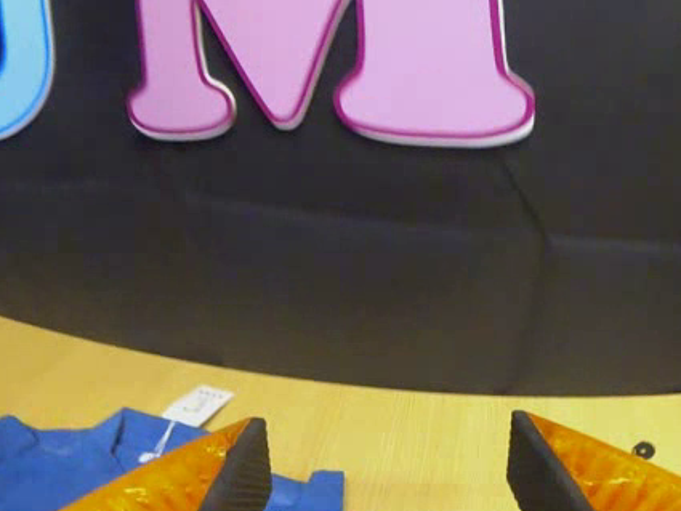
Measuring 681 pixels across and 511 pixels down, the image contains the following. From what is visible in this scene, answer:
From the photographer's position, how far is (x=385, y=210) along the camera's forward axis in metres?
0.427

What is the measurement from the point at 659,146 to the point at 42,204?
2.071ft

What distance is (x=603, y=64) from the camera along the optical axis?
313 mm

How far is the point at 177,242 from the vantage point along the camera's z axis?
50.5cm

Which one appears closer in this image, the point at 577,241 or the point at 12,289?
the point at 577,241

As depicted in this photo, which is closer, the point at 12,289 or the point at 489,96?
the point at 489,96

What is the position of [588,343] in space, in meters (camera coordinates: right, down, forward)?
(0.245, 0.103, 0.460)

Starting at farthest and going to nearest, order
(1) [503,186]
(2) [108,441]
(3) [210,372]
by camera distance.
(3) [210,372] → (2) [108,441] → (1) [503,186]

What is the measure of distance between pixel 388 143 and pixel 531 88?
12.1 centimetres

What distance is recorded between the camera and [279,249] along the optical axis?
47.7cm

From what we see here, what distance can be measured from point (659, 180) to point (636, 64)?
0.109m

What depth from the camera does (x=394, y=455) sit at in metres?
0.456

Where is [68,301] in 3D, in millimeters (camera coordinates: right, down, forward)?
(-364, 74, 614)

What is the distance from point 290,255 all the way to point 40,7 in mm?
385

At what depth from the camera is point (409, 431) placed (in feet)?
1.596

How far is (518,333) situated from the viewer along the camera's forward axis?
47.1 centimetres

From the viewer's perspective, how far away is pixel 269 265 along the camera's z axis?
491mm

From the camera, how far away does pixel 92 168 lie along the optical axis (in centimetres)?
48.0

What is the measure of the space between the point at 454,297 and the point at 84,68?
43.2 cm

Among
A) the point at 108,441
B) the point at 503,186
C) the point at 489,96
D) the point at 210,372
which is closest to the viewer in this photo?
the point at 489,96

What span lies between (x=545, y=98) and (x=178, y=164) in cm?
32.4

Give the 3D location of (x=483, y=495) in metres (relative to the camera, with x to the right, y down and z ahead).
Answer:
(0.122, 0.244, 0.397)
